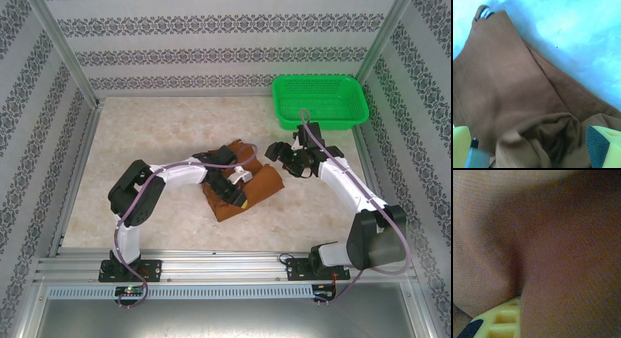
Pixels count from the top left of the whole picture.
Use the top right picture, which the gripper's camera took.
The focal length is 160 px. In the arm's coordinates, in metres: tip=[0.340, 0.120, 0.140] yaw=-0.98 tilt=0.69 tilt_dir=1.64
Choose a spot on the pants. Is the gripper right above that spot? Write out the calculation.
Pants: at (508, 97)
Going straight down, the gripper lands at: (586, 92)
Offset right in the image ≈ -0.114 m
Offset up in the image ≈ -0.019 m
Image right, in the arm's axes = (cos(yaw), sin(yaw)) = (cos(-0.98), sin(-0.98)) = (0.557, -0.830)
Image up, in the arm's axes = (-sin(yaw), cos(yaw)) = (0.830, 0.557)
Move = offset right × image right + offset up × image up = -0.114 × (0.557, -0.830) + (-0.019) × (0.830, 0.557) = (-0.079, 0.084) m
Target = tip + move = (0.340, 0.120) + (-0.079, 0.084) = (0.261, 0.204) m
Distance to move = √((-0.079)² + 0.084²) = 0.115 m
Lined up (within 0.02 m)? 0.115 ≥ 0.02, so no
